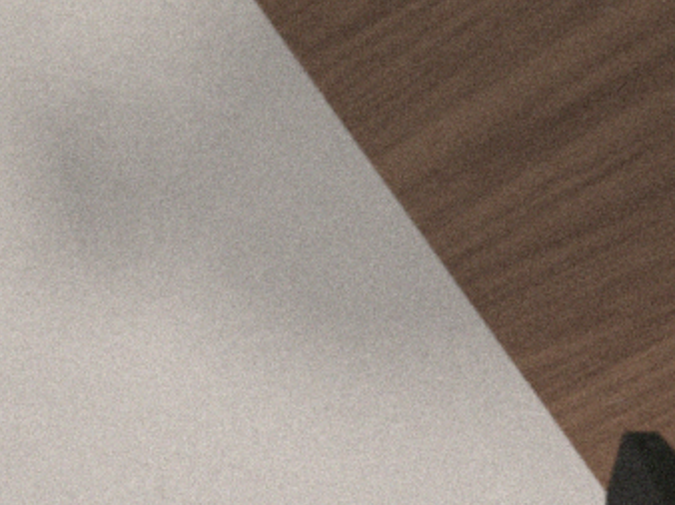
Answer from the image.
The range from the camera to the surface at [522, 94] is 14.0 centimeters.
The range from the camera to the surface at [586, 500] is 19.0 centimeters.
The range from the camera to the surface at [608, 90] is 14.0 centimeters.
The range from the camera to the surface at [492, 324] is 16.3 centimeters.
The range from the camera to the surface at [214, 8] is 13.1 centimeters.
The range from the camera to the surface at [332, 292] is 15.8 centimeters.
